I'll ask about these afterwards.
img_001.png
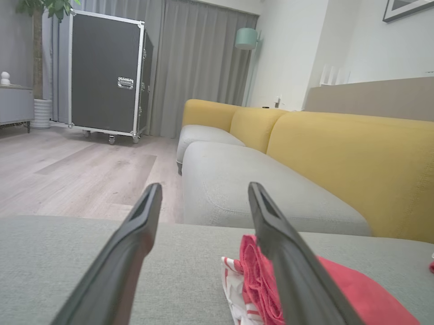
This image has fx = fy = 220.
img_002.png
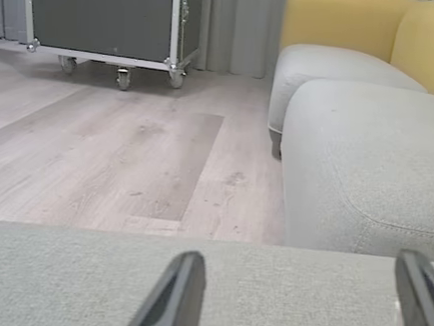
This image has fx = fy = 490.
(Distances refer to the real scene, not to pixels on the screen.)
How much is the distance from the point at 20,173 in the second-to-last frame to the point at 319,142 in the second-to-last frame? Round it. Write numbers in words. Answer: One hundred seventy-seven centimetres
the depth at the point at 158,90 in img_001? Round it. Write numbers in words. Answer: Three hundred thirty-six centimetres
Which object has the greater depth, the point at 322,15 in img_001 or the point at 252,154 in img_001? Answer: The point at 322,15 in img_001
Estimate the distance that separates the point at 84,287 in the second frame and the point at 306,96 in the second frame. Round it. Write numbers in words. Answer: One hundred ten centimetres
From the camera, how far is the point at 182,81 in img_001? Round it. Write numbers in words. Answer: Three hundred thirty-nine centimetres
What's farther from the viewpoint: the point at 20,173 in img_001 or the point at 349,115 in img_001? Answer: The point at 20,173 in img_001
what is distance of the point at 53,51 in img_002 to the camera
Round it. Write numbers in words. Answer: Two hundred fifty-seven centimetres
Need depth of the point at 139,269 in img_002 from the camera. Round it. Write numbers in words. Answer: Thirty-five centimetres
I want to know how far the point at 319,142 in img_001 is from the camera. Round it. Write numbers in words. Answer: One hundred thirteen centimetres
